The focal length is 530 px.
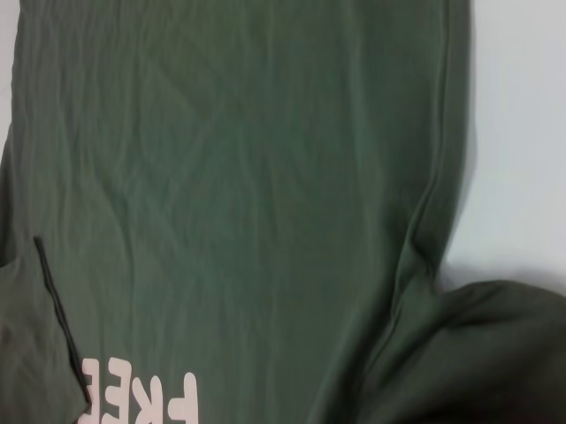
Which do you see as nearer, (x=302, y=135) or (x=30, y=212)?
(x=302, y=135)

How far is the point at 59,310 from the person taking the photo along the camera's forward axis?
453 mm

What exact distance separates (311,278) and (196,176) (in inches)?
4.67

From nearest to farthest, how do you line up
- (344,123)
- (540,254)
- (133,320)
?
(540,254), (344,123), (133,320)

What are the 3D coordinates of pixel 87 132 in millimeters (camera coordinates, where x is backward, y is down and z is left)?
(-455, -69, 169)

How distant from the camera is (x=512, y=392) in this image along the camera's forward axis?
0.19m

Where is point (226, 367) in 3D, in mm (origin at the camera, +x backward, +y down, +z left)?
(-303, 87, 35)

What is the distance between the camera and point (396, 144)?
242 millimetres

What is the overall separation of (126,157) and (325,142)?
0.20m

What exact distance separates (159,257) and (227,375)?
101 millimetres

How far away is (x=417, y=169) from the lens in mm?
233

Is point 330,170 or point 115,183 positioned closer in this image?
point 330,170

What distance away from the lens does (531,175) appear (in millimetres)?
202

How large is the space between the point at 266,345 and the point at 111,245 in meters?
0.18

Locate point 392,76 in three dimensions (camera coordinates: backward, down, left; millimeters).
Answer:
(-249, -64, -48)

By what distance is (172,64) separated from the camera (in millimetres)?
379

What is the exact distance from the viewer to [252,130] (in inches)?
12.30

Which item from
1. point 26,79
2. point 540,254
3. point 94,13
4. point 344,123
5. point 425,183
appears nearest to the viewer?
point 540,254

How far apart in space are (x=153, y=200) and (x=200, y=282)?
8.0 cm

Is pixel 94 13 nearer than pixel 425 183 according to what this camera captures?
No

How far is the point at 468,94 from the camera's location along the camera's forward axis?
0.22 metres

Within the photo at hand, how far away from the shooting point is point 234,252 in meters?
0.31

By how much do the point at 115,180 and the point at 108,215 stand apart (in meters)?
0.03
